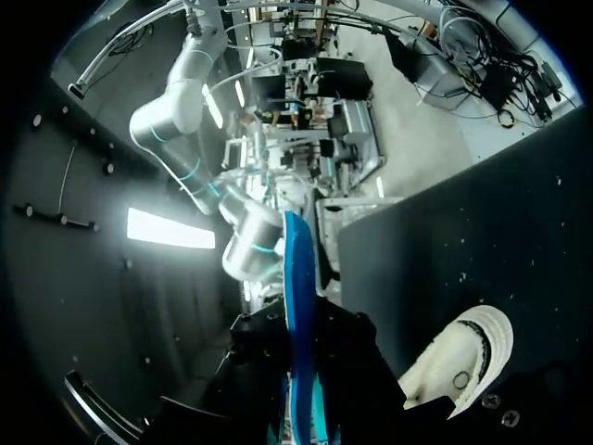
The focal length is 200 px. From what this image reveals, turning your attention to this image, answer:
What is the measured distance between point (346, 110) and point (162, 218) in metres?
2.267

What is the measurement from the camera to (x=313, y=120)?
2.470 m

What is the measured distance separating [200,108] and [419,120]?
1.284 meters

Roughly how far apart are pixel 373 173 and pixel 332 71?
45.06 inches

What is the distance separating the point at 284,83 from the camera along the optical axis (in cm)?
162.2

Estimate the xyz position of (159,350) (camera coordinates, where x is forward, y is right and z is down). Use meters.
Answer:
(2.021, -2.233, 1.930)

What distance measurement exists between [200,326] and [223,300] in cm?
135.8

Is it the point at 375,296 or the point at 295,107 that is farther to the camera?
the point at 295,107

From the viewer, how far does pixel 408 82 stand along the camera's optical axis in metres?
0.972

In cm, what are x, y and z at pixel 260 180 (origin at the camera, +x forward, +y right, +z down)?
(198.1, -42.5, -50.1)

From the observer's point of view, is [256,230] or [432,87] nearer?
[256,230]

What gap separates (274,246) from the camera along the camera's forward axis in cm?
39.8

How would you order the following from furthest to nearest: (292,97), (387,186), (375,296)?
(292,97)
(387,186)
(375,296)

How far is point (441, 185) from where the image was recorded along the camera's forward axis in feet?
0.598

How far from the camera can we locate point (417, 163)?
1124 millimetres

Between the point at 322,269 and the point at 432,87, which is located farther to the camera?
the point at 322,269

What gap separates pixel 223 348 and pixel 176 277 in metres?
2.282

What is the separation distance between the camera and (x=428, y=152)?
980 millimetres

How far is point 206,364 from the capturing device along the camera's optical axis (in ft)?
10.057

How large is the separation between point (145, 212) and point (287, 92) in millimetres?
2006

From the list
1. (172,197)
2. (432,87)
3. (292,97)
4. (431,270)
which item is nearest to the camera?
(431,270)

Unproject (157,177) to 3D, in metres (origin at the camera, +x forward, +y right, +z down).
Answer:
(2.410, -2.261, -0.801)

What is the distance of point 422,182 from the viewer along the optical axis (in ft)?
3.580
